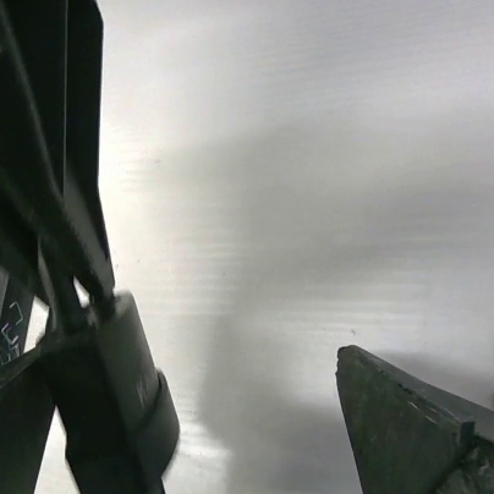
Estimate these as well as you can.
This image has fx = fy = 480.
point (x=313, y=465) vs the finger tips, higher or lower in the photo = lower
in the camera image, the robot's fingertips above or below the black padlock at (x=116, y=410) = above
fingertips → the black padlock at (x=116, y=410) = 0.04 meters
